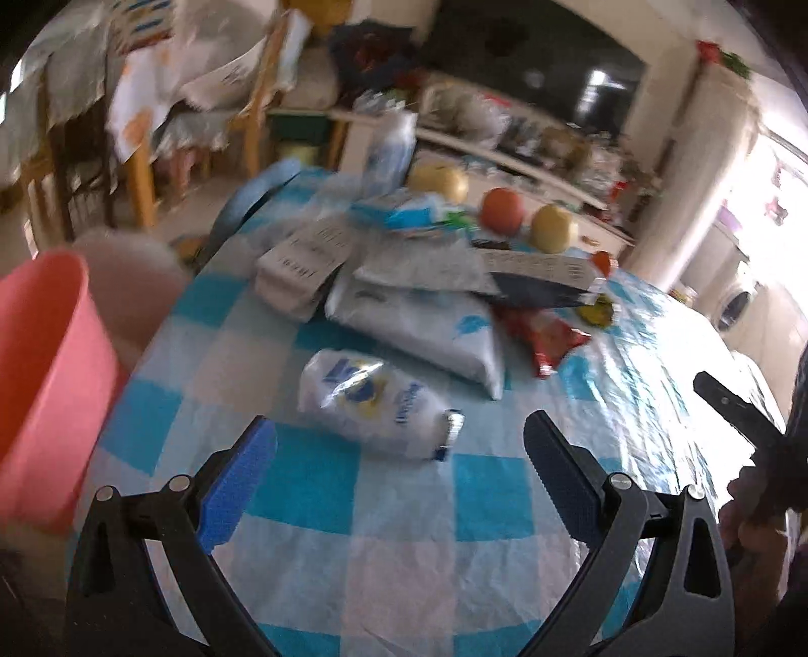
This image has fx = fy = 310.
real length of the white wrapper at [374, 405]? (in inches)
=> around 3.7 inches
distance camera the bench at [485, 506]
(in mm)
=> around 157 millimeters
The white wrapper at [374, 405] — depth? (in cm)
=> around 16.9 centimeters
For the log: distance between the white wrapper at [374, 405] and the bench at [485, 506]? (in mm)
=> around 91 millimeters
